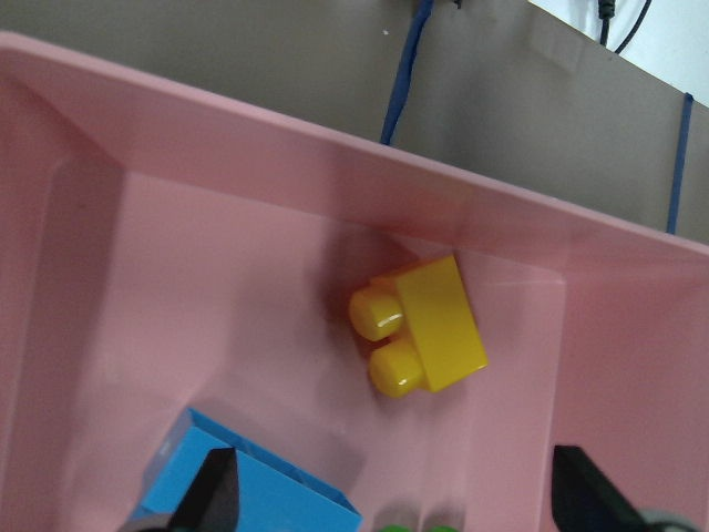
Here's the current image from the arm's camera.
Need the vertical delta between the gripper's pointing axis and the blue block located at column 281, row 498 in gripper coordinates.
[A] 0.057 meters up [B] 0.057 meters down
[B] 0.057 meters down
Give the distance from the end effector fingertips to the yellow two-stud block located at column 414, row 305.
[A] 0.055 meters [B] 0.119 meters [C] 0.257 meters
[B] 0.119 meters
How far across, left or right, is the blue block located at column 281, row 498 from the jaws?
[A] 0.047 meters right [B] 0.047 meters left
[B] 0.047 meters left
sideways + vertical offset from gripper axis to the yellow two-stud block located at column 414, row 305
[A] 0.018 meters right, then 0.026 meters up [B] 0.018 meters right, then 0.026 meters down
[A] 0.018 meters right, then 0.026 meters up
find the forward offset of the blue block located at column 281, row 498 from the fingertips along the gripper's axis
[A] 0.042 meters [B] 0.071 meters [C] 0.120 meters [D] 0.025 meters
[B] 0.071 meters
